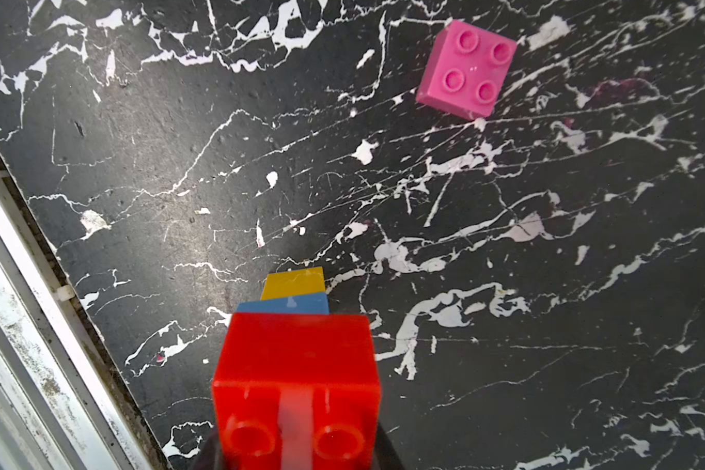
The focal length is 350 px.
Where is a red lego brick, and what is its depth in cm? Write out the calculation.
Location: (297, 391)
Edges: (218, 425), (376, 425)
Size in the image = 376 − 218 = 158 px
Real size ≈ 2.9 cm
Depth = focal length × real size / size in the image = 350 × 2.9 / 158 = 6.4 cm
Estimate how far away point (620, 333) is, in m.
0.207
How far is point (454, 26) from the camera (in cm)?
15.7
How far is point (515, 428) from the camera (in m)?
0.221
